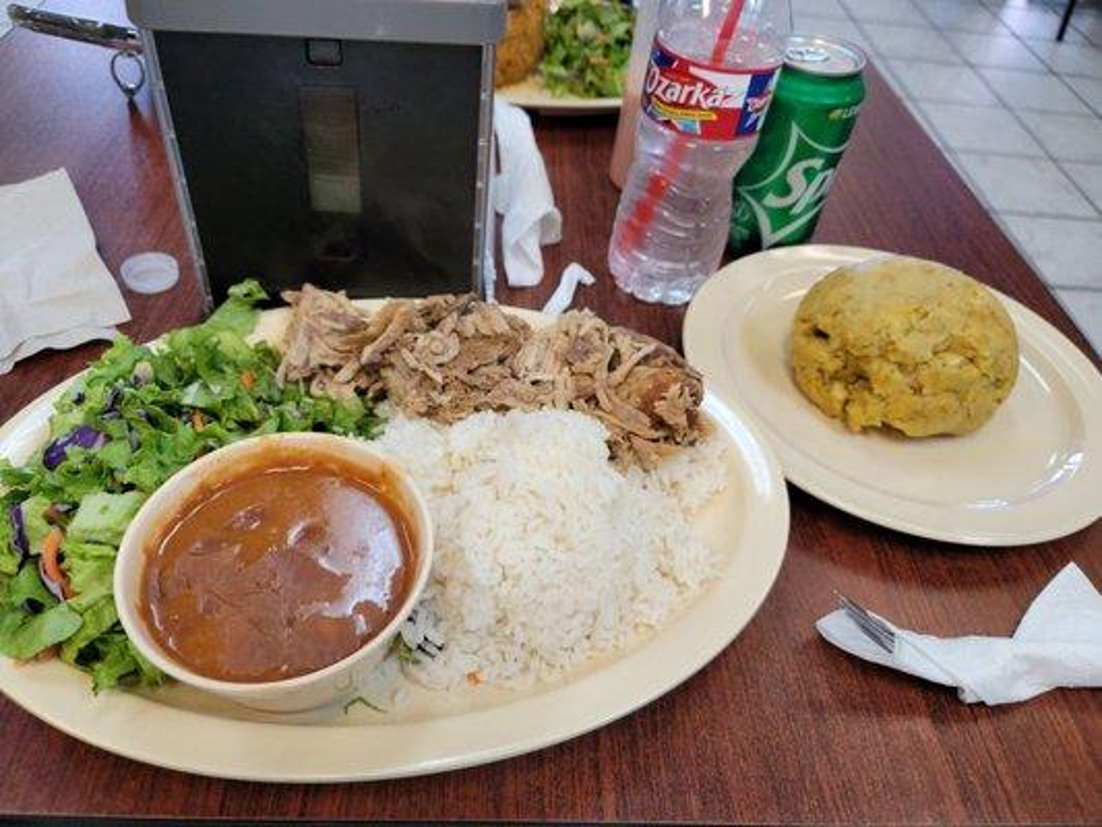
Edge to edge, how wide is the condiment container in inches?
4.4 inches
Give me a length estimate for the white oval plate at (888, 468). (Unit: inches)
8.2 inches
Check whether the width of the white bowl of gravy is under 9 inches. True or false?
True
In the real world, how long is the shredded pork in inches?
7.1 inches
